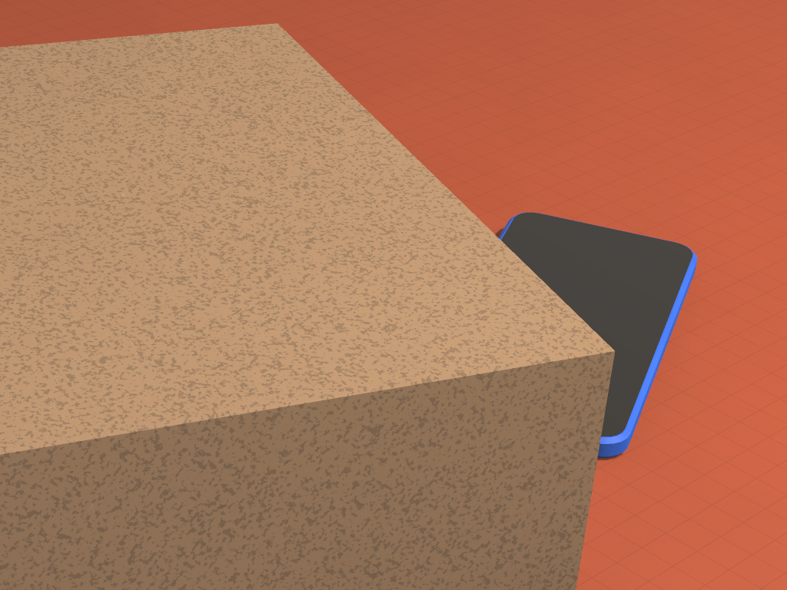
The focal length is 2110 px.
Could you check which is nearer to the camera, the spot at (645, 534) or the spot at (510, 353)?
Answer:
the spot at (510, 353)
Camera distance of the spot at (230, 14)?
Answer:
1.011 metres
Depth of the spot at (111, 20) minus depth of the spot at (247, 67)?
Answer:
0.289 metres
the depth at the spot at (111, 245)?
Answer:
0.583 metres
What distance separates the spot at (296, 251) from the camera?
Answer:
0.590 metres
